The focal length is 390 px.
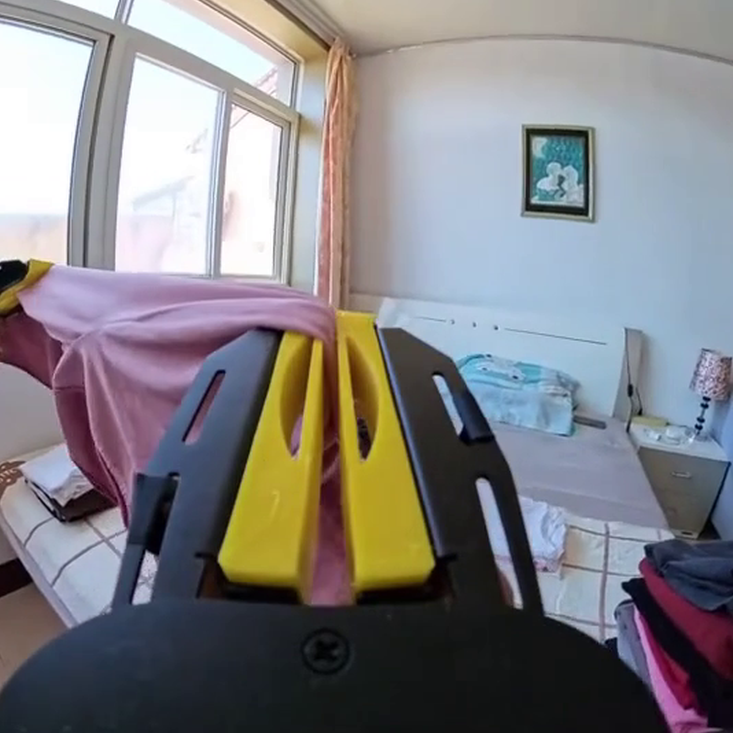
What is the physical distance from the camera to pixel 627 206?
1.928 m

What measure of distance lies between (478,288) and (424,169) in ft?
2.887

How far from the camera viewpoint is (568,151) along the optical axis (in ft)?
6.577

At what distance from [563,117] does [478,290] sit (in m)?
1.269

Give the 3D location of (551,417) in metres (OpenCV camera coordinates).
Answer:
(0.940, 0.258, 1.840)

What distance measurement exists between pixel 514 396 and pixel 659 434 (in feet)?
3.033

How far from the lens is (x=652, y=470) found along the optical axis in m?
1.712

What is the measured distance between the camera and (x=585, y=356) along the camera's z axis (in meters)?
2.129

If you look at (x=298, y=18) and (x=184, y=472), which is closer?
(x=184, y=472)

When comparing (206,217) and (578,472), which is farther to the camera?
(206,217)

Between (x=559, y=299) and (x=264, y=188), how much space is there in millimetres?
2022

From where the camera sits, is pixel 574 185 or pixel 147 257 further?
pixel 574 185

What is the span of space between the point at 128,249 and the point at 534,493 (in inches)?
78.67

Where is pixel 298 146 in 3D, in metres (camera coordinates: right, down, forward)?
(-0.467, -1.582, 2.486)

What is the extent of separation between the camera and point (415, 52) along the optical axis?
88.21 inches

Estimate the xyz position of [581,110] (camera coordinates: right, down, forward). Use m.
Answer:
(1.376, -1.584, 1.908)

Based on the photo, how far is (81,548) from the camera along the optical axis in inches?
28.01

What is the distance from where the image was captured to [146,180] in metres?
1.581

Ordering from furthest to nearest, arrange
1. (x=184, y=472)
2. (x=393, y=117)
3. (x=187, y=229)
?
(x=393, y=117), (x=187, y=229), (x=184, y=472)

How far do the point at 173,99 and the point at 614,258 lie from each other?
264.9cm

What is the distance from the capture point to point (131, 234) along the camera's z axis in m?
1.566

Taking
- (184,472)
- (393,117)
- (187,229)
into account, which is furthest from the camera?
(393,117)

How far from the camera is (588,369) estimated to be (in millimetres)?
2121
